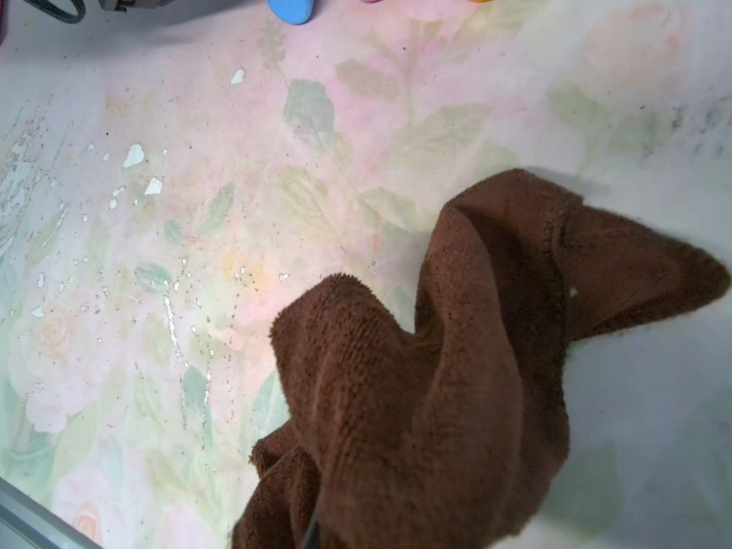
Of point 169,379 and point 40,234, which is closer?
point 169,379

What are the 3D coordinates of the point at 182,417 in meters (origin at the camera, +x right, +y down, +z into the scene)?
(-0.116, 0.084, 0.187)

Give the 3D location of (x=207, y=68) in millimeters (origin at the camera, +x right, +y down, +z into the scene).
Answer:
(-117, -141, 225)

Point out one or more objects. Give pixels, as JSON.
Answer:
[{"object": "brown cloth", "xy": [435, 357]}]

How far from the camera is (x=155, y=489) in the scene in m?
0.19

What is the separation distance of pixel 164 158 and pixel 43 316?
6.27 inches

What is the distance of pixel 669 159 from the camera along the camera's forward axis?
13.8cm

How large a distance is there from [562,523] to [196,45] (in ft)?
1.14

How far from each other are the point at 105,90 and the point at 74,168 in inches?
2.64

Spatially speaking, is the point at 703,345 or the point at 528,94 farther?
the point at 528,94

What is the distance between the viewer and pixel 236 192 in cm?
20.0

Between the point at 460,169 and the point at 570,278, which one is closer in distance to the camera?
the point at 570,278

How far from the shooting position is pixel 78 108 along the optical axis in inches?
10.35

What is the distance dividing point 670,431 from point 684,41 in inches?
6.10

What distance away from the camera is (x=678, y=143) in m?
0.14

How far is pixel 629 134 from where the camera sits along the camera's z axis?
5.65 inches

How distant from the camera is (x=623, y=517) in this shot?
124 mm

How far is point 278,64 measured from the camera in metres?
0.21
